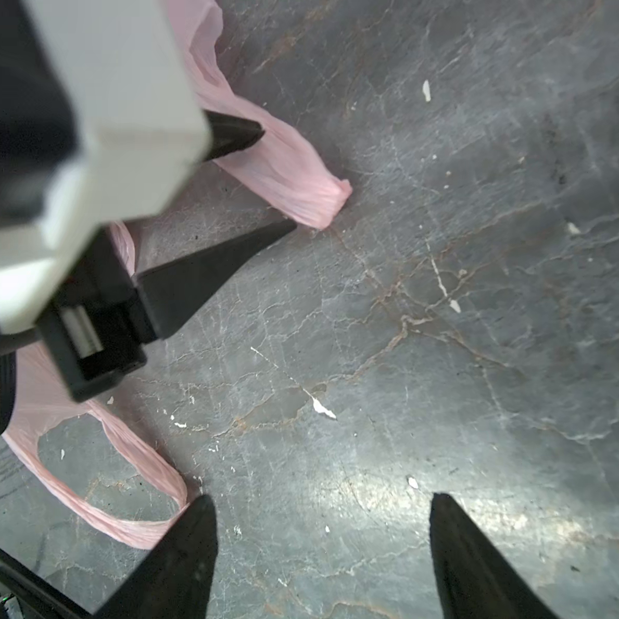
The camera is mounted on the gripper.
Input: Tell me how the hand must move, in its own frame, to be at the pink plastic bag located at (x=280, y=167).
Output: 2.3 centimetres to the left, then 7.0 centimetres up, then 11.7 centimetres forward
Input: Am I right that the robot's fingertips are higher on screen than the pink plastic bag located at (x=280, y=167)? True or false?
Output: false
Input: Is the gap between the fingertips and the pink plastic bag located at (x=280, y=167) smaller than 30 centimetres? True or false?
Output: true
